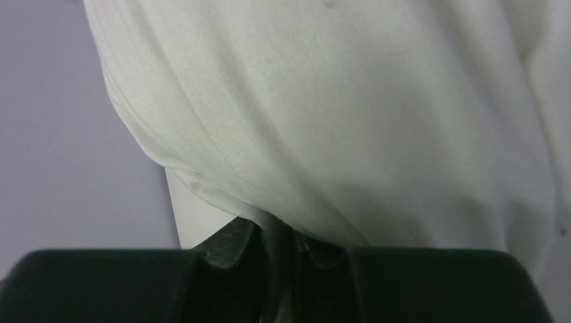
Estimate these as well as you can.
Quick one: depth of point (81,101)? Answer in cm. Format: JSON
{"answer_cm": 72.6}

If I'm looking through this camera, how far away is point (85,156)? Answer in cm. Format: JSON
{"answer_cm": 74.3}

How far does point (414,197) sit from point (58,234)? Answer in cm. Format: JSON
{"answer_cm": 88.4}

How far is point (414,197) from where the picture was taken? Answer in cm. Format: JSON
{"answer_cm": 9.5}

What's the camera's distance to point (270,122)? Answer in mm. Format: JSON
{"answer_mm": 98}

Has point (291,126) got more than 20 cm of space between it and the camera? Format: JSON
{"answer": false}

